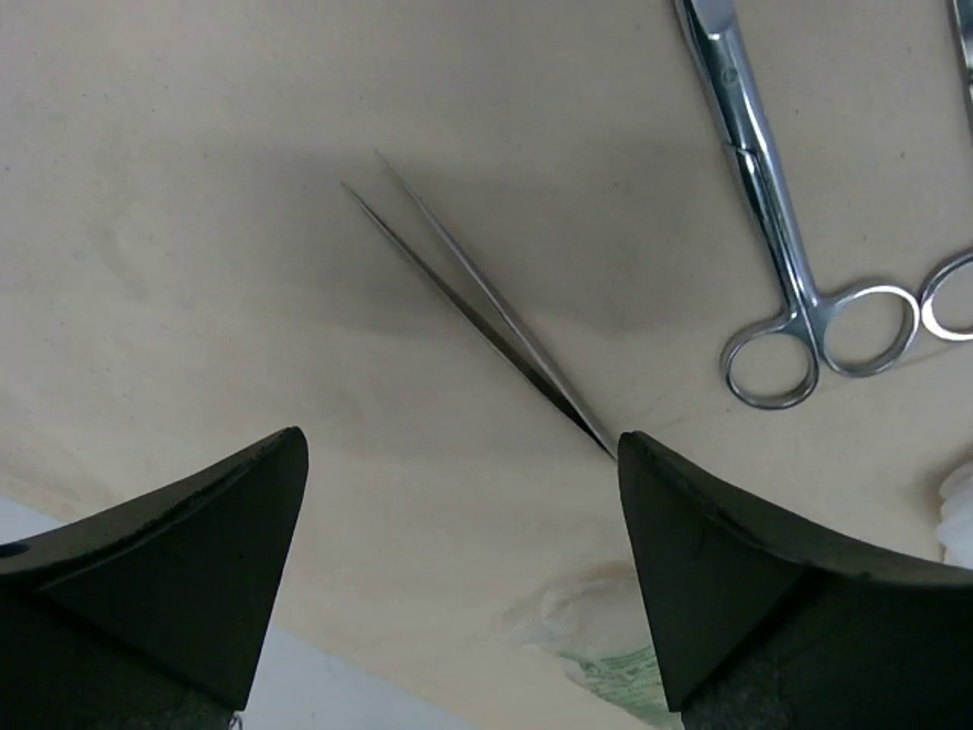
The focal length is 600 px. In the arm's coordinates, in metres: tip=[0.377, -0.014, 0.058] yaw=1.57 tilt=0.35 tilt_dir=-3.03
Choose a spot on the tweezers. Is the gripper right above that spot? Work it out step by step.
Tweezers: at (554, 391)
Spot straight below the gripper: (474, 359)
Gap right in the image ≈ 0.025 m
Gap up in the image ≈ -0.011 m
Image right, in the arm's axes = (cos(yaw), sin(yaw)) = (cos(1.57), sin(1.57)) = (0.001, 1.000)
Image up, in the arm's axes = (-sin(yaw), cos(yaw)) = (-1.000, 0.001)
Move = gap right × image right + gap up × image up = 0.025 × (0.001, 1.000) + (-0.011) × (-1.000, 0.001) = (0.011, 0.025) m
Target = tip + move = (0.377, -0.014) + (0.011, 0.025) = (0.388, 0.011) m
Distance to move = √(0.011² + 0.025²) = 0.027 m
Lined up (within 0.02 m)? 0.027 ≥ 0.02, so no
